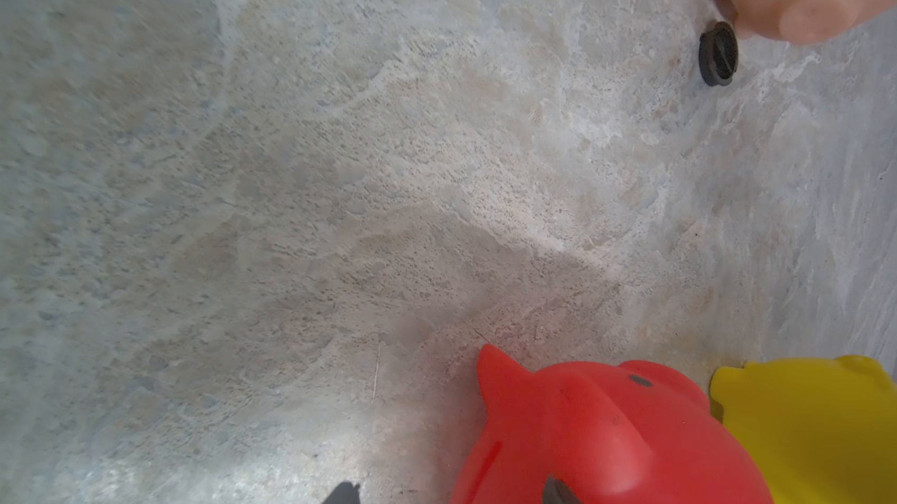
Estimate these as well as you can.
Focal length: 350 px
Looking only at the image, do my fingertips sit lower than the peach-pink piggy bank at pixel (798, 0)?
yes
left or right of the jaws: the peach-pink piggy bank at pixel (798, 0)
right
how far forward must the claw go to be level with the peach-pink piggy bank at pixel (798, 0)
16.6 cm
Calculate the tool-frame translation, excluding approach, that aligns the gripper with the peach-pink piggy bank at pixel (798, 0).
right by 17.9 cm, then up by 13.2 cm
